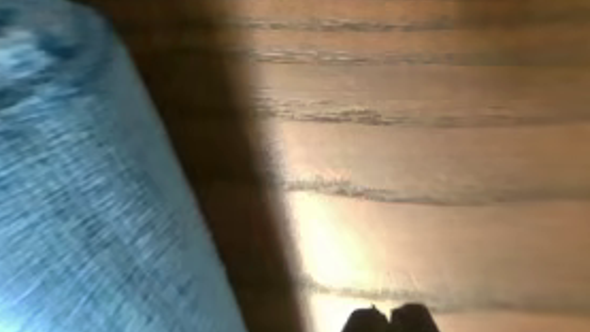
Distance from camera to the spot at pixel x=220, y=230: does it exceed 70 mm? Return JSON.
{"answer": true}
The spot at pixel x=82, y=326: more than 70 mm from the lens or not? Return JSON.
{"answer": true}
Looking at this photo, what's the depth of the spot at pixel x=335, y=158, in millimetres? A rough figure will do. Return JSON.
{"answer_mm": 137}
In the actual world, the spot at pixel x=220, y=230 is how far from the spot at pixel x=461, y=7, in millimetres? A rough figure will do. Return JSON.
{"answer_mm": 68}
How far off is the spot at pixel x=348, y=39 from whoever took this picture, in millimetres? A rough figure will do. Return JSON.
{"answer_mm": 125}
how far away is the spot at pixel x=329, y=105 from the camera in this shot
Report lengths in millimetres. A rough figure will do. Return JSON.
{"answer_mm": 132}
